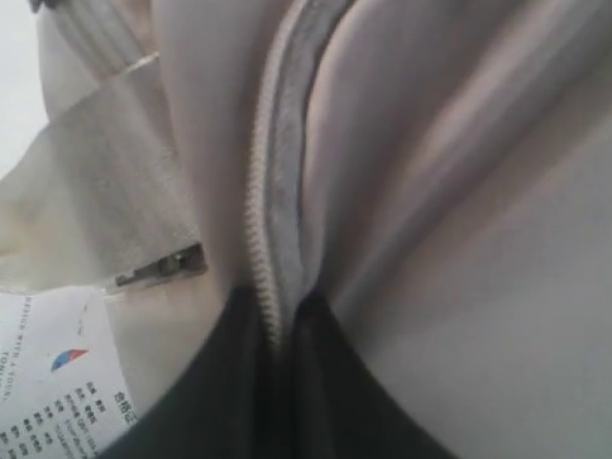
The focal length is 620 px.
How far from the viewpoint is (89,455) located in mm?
219

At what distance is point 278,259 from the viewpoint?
11.1cm

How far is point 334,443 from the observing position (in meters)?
0.073

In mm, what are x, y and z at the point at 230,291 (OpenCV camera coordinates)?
(-15, 12, 125)

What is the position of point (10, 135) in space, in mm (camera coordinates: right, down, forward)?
(-112, -36, 232)

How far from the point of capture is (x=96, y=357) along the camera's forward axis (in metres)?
0.221

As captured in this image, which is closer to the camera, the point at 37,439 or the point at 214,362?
the point at 214,362

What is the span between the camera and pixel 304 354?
0.311 ft

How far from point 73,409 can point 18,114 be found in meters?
0.111

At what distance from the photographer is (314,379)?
0.088m

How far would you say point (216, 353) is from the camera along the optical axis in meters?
0.094

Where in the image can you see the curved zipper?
[261,185]

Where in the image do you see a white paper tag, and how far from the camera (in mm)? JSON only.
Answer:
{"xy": [33, 401], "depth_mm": 220}

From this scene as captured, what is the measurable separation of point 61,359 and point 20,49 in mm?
120

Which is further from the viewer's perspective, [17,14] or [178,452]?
[17,14]

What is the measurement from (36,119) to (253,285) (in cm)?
15.7

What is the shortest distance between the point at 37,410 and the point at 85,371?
0.021 meters

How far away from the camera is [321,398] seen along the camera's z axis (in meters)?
0.083
